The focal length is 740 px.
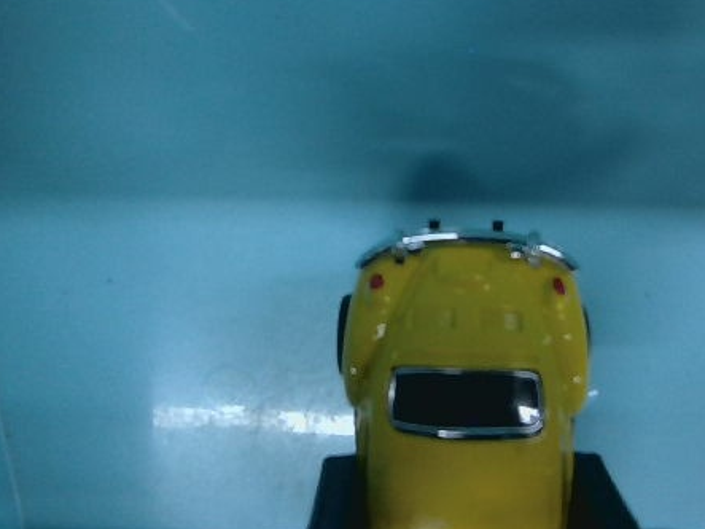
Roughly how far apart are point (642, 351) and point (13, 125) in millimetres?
156

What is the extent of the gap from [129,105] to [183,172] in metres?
0.019

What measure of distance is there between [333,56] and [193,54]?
3.0 centimetres

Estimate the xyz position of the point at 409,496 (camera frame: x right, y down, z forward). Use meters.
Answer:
(0.010, 0.038, 0.124)

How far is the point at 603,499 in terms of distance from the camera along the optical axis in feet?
0.409

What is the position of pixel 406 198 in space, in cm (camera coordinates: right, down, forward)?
(1.2, -1.5, 16.9)

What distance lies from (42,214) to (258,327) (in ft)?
0.189

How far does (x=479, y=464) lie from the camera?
12.0 centimetres

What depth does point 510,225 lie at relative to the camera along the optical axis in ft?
0.552

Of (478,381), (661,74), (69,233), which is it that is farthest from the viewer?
(69,233)

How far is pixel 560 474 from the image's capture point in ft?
0.411

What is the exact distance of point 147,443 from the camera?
0.202 metres

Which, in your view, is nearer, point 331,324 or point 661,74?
point 661,74

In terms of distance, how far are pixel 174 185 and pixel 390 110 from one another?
2.10 inches

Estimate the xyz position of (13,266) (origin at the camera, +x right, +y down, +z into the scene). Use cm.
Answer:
(-8.2, 0.0, 18.7)

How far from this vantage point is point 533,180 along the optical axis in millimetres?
163

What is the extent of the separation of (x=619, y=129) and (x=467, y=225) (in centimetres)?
4.0

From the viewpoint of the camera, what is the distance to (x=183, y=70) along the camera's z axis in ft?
0.534

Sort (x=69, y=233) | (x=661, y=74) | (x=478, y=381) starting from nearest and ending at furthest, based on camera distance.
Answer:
1. (x=478, y=381)
2. (x=661, y=74)
3. (x=69, y=233)

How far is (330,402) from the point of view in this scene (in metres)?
0.191

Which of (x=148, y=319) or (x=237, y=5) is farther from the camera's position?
(x=148, y=319)

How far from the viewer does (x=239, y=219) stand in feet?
0.576

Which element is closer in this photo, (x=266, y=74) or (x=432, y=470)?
(x=432, y=470)
